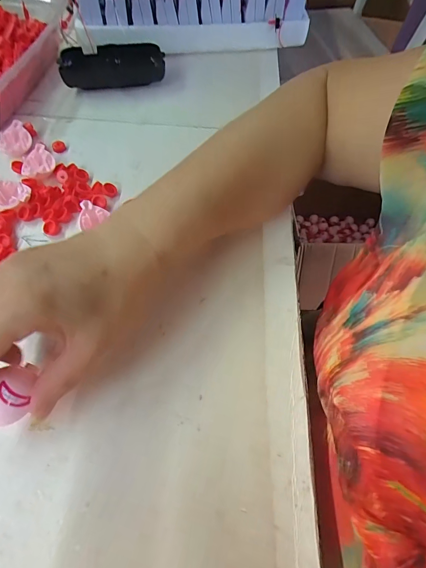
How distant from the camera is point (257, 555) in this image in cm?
18.8

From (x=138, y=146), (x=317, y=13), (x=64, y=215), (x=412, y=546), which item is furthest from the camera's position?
(x=317, y=13)

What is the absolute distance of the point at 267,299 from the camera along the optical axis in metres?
0.267

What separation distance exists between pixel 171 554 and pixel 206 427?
0.067 m

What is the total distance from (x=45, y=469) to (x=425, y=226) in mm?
275

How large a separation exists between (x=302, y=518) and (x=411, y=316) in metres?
0.131

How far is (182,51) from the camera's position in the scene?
0.431 metres

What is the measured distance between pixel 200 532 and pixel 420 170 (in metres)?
0.252

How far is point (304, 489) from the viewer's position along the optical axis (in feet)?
0.677

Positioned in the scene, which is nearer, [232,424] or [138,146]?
[232,424]

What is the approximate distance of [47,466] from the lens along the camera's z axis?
0.668ft

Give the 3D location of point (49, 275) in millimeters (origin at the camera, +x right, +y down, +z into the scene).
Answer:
(-85, -4, 179)

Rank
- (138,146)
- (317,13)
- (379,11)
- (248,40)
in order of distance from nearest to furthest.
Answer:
(138,146)
(248,40)
(317,13)
(379,11)

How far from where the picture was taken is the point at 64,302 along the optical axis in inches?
7.01

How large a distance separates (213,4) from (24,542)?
516mm

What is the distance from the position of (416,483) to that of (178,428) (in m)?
0.129

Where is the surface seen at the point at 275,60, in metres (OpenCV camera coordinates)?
(0.080, -0.286, 0.447)

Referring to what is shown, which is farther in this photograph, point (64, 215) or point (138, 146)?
point (138, 146)

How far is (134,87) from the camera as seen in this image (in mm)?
393

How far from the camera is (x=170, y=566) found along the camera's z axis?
183 mm

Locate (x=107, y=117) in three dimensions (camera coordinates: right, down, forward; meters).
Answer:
(-0.112, -0.176, 0.368)

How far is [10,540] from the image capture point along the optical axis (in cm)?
18.5
